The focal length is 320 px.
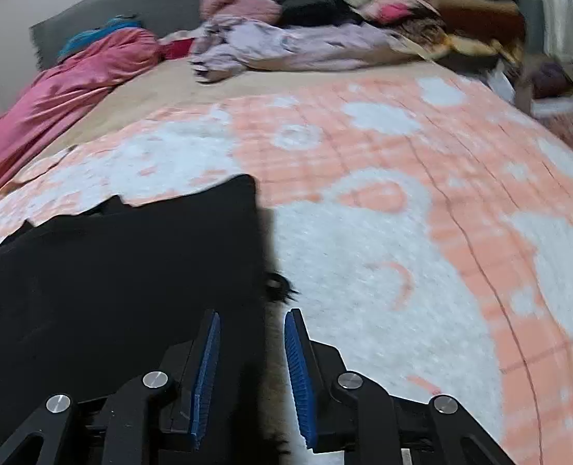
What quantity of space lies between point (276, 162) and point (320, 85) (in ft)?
1.035

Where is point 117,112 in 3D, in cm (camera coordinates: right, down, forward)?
(-44.6, -33.1, 73.3)

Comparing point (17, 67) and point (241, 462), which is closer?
point (241, 462)

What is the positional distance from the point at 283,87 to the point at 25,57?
8.085 feet

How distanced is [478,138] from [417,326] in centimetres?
28.7

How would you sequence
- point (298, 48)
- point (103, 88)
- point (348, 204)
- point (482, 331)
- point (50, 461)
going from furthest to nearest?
point (103, 88) > point (298, 48) > point (348, 204) > point (482, 331) > point (50, 461)

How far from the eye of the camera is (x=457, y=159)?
30.0 centimetres

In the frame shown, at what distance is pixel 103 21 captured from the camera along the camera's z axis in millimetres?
1449

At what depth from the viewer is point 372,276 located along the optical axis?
0.203 meters

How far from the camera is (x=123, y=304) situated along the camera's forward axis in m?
0.186

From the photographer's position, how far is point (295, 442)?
12.6cm

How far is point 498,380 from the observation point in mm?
127

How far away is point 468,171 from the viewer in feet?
0.922

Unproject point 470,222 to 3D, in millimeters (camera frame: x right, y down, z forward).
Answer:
(148, -9, 226)

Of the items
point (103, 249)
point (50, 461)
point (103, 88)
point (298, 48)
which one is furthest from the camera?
point (103, 88)

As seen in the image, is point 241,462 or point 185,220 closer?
point 241,462

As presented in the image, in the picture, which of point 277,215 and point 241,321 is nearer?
point 241,321

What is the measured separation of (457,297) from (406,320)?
3.8 centimetres

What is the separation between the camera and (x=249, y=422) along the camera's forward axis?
0.133m

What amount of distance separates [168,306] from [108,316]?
0.043m

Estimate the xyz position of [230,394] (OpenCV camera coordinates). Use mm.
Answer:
(-26, 79, 141)

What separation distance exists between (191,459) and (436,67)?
834mm

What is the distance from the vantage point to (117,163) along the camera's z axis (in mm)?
418
